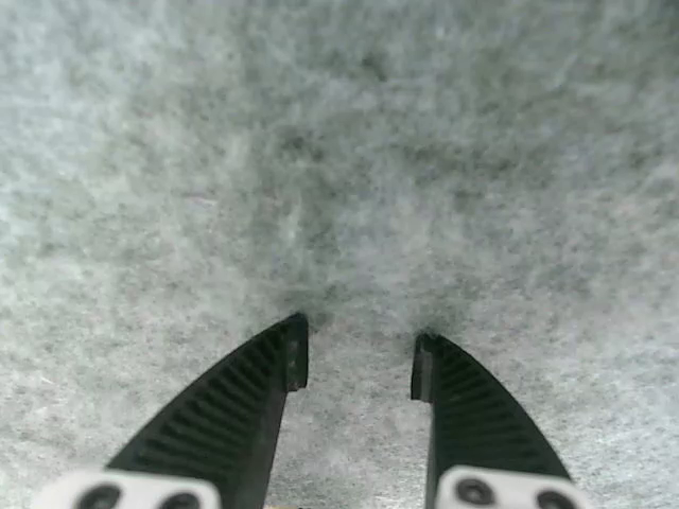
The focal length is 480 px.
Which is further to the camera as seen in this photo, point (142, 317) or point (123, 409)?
point (123, 409)

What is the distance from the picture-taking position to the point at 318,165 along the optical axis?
90 mm

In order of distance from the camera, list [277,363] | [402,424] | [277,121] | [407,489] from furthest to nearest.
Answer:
[407,489], [402,424], [277,363], [277,121]

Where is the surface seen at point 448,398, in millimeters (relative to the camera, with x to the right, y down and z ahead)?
(20, 29, 97)

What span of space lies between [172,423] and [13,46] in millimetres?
70

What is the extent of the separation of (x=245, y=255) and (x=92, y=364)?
6.5 centimetres

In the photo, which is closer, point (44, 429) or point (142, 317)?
point (142, 317)

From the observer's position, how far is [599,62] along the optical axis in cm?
7.5

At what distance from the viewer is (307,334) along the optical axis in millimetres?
117

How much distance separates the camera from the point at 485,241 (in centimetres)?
9.9

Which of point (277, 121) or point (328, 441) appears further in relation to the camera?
point (328, 441)

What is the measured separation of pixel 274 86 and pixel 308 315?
57 millimetres

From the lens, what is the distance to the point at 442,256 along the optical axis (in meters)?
0.102

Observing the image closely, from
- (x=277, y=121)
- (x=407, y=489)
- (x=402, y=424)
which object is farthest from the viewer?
(x=407, y=489)

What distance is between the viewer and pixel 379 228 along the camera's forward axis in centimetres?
9.9

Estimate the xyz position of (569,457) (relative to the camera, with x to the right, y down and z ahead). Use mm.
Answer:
(69, 64, 152)

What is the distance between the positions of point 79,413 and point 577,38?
0.167 m

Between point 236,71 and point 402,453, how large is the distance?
0.128 m

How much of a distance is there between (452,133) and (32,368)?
13.4 centimetres

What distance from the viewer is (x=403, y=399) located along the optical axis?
138 millimetres

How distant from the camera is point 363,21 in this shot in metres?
0.072

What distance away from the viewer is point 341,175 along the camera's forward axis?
0.299ft

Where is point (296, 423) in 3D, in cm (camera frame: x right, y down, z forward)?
(-1.6, 5.2, 14.9)
